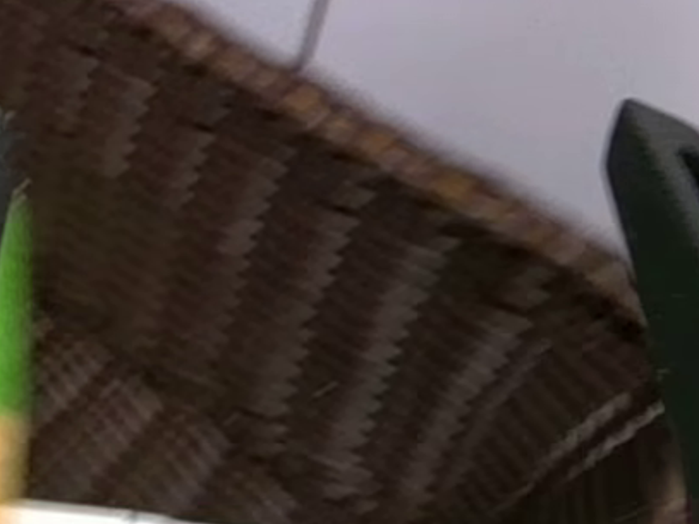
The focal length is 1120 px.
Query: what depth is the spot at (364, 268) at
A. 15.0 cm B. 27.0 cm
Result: B. 27.0 cm
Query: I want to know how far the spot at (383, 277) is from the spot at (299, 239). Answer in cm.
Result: 2.3 cm
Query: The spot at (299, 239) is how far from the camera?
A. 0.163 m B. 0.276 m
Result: B. 0.276 m
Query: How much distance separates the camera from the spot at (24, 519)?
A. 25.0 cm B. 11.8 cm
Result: A. 25.0 cm
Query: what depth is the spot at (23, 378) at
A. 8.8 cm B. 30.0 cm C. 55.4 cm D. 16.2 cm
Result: B. 30.0 cm
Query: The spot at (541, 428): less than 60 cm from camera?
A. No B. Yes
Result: B. Yes
